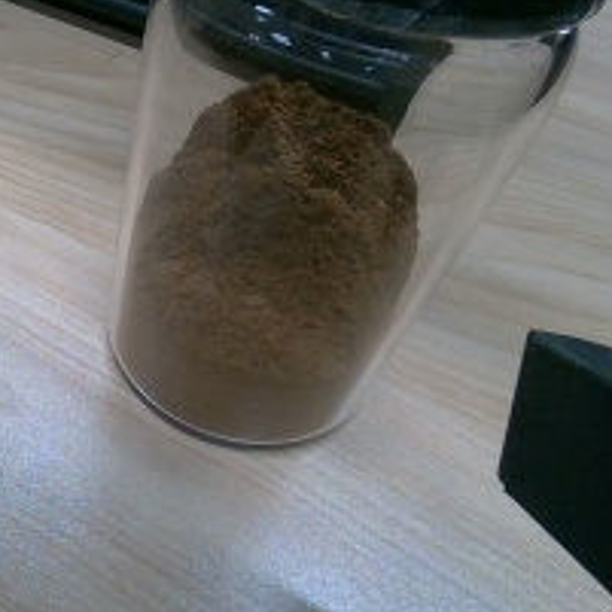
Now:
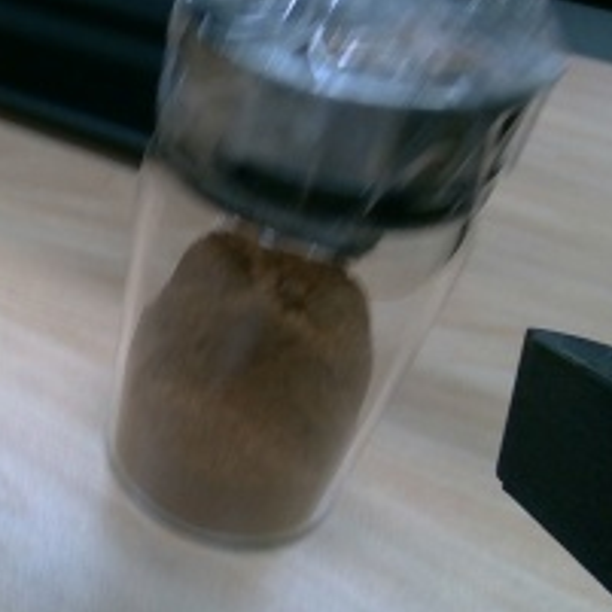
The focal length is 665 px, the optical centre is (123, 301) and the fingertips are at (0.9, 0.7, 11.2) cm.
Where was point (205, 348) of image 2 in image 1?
[223, 222]
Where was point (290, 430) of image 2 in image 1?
[319, 315]
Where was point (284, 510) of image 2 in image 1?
[306, 406]
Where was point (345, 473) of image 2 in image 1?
[377, 368]
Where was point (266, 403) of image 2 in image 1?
[292, 283]
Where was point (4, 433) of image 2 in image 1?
out of view
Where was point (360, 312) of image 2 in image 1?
[405, 188]
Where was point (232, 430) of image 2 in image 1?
[252, 314]
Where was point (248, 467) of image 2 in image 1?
[267, 356]
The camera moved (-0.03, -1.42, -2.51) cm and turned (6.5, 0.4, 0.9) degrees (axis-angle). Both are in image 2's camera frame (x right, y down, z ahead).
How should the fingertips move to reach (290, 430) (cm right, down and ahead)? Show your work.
Match in image 1: (319, 315)
Lens distortion: small
Without the rotation = (319, 315) rotated by (-6.5, -0.4, -0.9) degrees = (316, 388)
Parallax in y = 388 - 430 = -42 px
Pixels from centre = 388 - 301 = 87 px
Depth = (focal length * move down - pixels from centre * move ahead) / parallax = (665 * (-1.42) - 87 * (-2.51)) / (-42) = (-944.3 - (-218.37)) / (-42) = -725.93 / (-42) = 17.3 cm
Right of the camera = (x - centre x) * depth / focal length = (290 - 123) * 17.3 / 665 = 4.3 cm
Down from the camera = (y - centre y) * depth / focal length = (430 - 301) * 17.3 / 665 = 3.4 cm
From the fingertips = (right, down, depth) - fingertips = (4.3, 3.4, 17.3) - (0.9, 0.7, 11.2) = (3.4, 2.7, 6.1) cm
Would closing now pinch that exact spot? no
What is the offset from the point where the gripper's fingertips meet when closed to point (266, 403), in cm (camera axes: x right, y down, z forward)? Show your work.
Match in image 1: (292, 283)
Lens distortion: small
Without the rotation = (292, 283) rotated by (-6.5, -0.4, -0.9) degrees = (288, 356)
Parallax in y = 356 - 403 = -47 px
Pixels from centre = 356 - 301 = 55 px
Depth = (focal length * move down - pixels from centre * move ahead) / parallax = (665 * (-1.42) - 55 * (-2.51)) / (-47) = (-944.3 - (-138.05)) / (-47) = -806.25 / (-47) = 17.2 cm
Right of the camera = (x - centre x) * depth / focal length = (266 - 123) * 17.2 / 665 = 3.7 cm
Down from the camera = (y - centre y) * depth / focal length = (403 - 301) * 17.2 / 665 = 2.6 cm
From the fingertips = (right, down, depth) - fingertips = (3.7, 2.6, 17.2) - (0.9, 0.7, 11.2) = (2.8, 1.9, 6.0) cm
Would closing now pinch that exact spot? no
